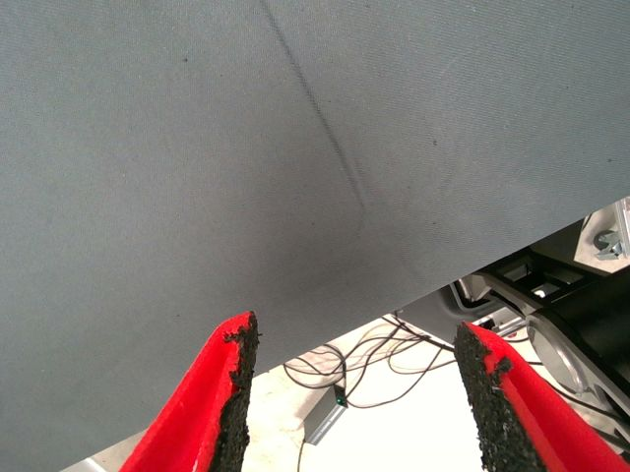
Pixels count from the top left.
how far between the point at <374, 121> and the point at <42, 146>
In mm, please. I get 159 millimeters.
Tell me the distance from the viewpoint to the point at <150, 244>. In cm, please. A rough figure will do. 20 centimeters from the camera.
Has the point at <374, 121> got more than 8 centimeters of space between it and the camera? yes
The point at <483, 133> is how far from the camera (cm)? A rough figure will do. 20 centimeters from the camera.
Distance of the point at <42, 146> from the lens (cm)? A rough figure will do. Its depth is about 18 centimeters.
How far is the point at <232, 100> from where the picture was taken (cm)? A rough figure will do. The depth is 18 centimeters.
